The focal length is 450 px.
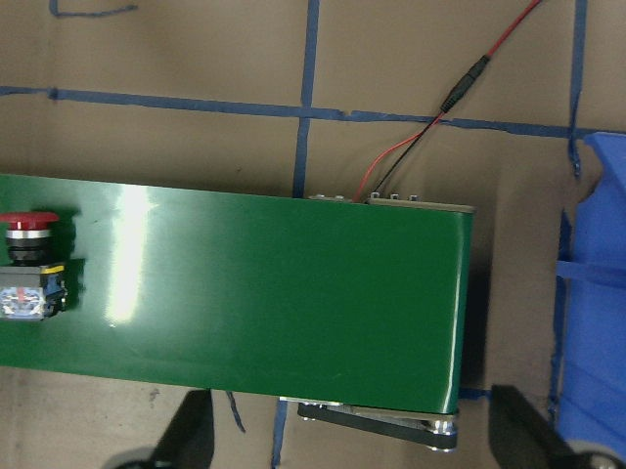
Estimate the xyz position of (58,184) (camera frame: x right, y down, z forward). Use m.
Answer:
(-0.200, -0.039, 0.354)

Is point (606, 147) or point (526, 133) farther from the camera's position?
point (526, 133)

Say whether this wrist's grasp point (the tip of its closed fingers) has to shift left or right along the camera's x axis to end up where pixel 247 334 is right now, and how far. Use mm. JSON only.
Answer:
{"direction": "left", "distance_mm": 62}

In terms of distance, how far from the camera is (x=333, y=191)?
0.410 meters

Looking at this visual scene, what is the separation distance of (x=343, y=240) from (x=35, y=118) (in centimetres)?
31.7

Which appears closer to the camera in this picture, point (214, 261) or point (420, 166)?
point (214, 261)

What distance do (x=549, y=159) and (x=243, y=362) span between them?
1.025 ft

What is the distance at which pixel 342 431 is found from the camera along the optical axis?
0.410m

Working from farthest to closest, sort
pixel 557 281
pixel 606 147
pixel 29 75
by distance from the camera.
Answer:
1. pixel 29 75
2. pixel 557 281
3. pixel 606 147

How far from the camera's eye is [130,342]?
0.349 metres

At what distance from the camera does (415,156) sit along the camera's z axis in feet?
1.333

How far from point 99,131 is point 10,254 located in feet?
0.463

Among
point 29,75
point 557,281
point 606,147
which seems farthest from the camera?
point 29,75

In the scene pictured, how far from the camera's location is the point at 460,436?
404 mm

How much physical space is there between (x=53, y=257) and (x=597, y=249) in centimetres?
42.2

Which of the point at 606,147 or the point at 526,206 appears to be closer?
the point at 606,147

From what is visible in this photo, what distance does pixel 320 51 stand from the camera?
0.411 metres

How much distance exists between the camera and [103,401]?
0.422 metres

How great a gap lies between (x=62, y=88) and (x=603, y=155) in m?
0.465

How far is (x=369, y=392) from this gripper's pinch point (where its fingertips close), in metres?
0.190

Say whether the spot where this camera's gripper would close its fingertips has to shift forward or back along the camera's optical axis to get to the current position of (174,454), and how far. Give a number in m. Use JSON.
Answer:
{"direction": "back", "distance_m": 0.050}

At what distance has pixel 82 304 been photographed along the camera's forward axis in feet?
1.156

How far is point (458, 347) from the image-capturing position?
33.7cm

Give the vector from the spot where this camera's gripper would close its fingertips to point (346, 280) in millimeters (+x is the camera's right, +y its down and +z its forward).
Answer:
(12, -23, 180)

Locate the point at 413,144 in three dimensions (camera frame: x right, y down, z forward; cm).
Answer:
(8.6, -7.9, 39.9)

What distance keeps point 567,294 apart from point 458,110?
0.187m

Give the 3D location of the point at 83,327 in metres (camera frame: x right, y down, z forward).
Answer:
(-0.179, 0.072, 0.352)
